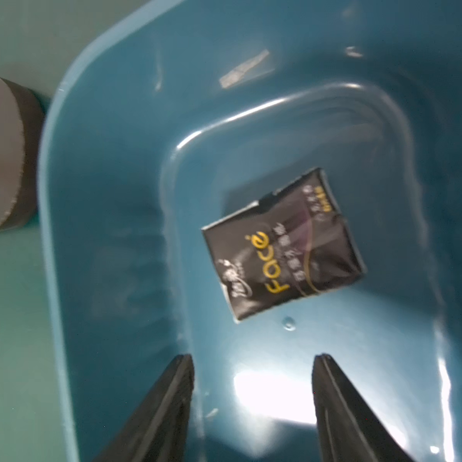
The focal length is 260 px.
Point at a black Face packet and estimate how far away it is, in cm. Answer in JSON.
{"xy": [282, 249], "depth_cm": 11.1}
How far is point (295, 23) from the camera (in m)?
0.097
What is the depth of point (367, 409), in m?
0.069
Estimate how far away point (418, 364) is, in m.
0.113
